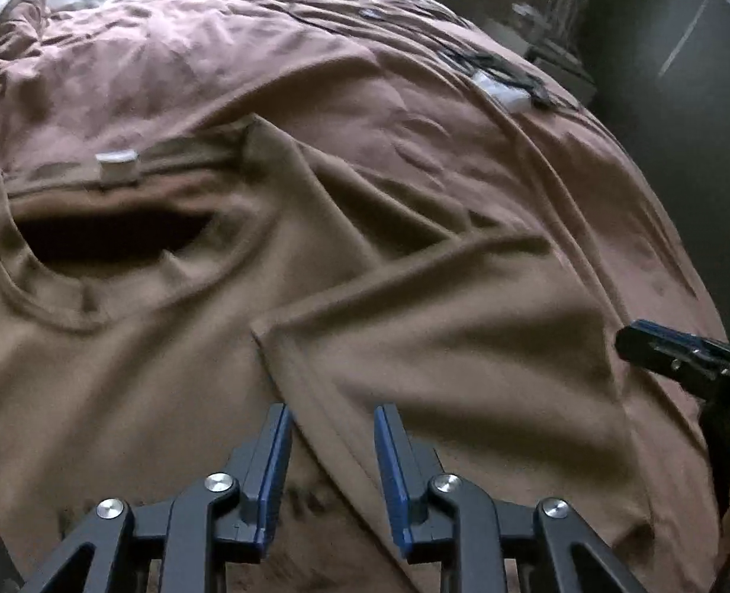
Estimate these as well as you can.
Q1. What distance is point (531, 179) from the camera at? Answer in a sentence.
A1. The camera's distance to point (531, 179) comes out to 10.0 in.

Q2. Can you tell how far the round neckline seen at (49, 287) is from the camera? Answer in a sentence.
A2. Measured from the camera, the round neckline seen at (49, 287) is 4.9 in away.

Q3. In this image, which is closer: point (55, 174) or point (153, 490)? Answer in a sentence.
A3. Between point (55, 174) and point (153, 490), the one more in the foreground is point (153, 490).

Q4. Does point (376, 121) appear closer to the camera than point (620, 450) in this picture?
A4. No.

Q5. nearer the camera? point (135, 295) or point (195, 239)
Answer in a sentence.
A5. Comparing point (135, 295) and point (195, 239), the smaller distance from the camera belongs to point (135, 295).

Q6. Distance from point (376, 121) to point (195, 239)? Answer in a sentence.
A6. As the crow flies, point (195, 239) to point (376, 121) is 5.8 in.

